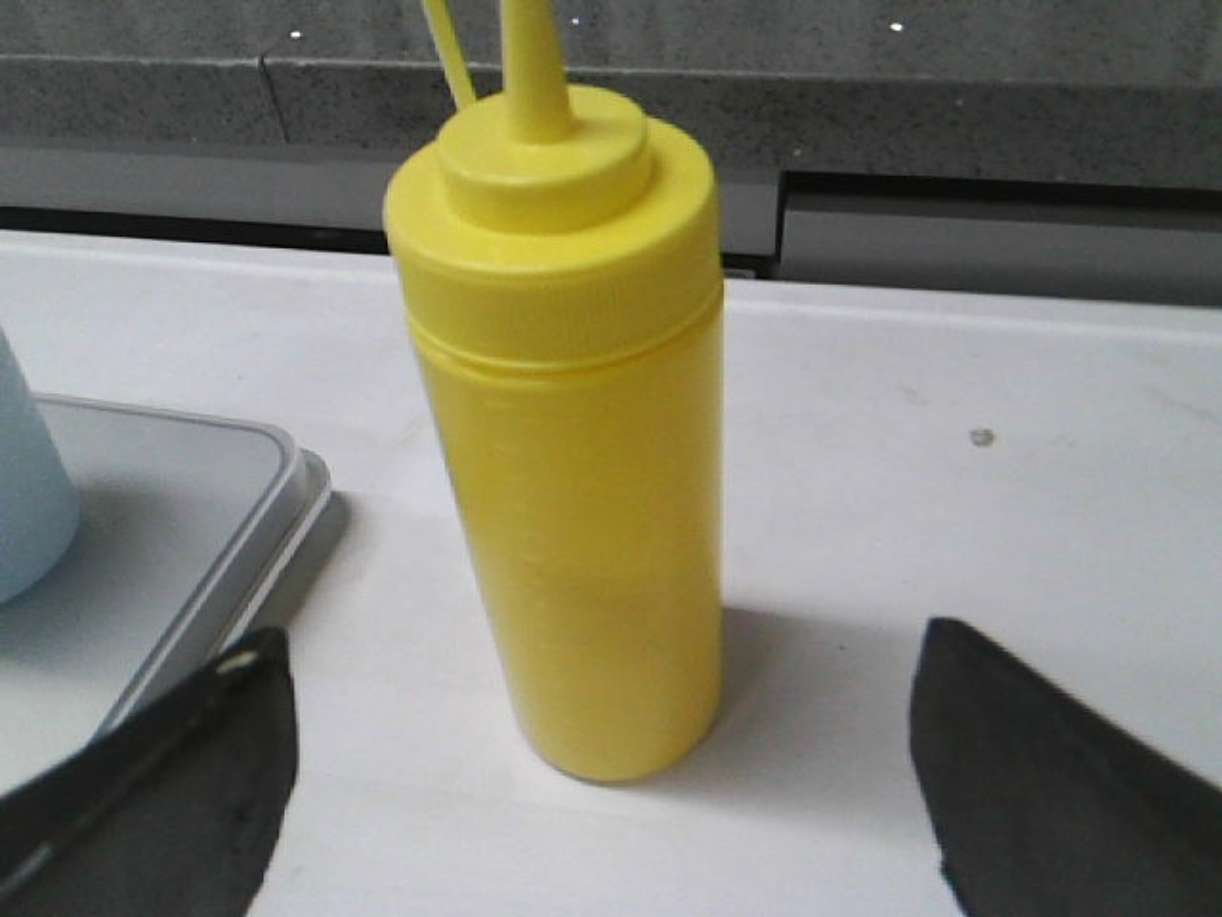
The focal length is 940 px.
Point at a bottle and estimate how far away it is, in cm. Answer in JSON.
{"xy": [554, 220], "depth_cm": 15.4}
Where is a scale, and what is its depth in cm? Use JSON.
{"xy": [197, 505], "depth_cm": 29.6}
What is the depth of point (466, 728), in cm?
27.4
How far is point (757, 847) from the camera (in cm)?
24.4
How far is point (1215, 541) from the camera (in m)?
0.305
